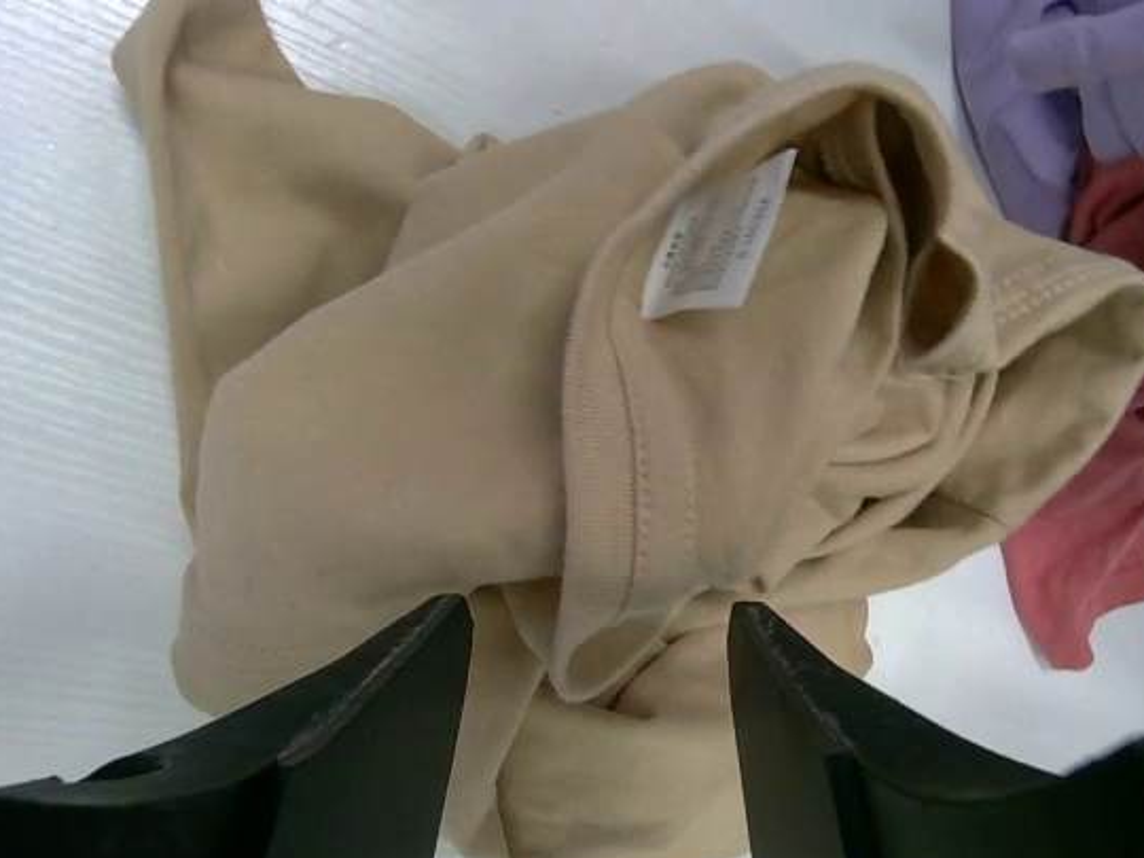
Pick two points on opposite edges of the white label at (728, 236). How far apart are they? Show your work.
Actual size ≈ 1.8 cm
Endpoints: (673, 215), (763, 250)
Size in the image = √((763 − 673)² + (250 − 215)²) = 97 px
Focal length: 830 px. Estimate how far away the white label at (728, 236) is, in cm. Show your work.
Depth = focal length × actual size / size in the image = 830 × 1.8 / 97 = 15.4 cm
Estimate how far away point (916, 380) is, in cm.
19.1
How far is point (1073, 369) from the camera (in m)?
0.203
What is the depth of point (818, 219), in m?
0.164
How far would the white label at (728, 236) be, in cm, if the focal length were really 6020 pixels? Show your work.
Depth = focal length × actual size / size in the image = 6020 × 1.8 / 97 = 111.7 cm
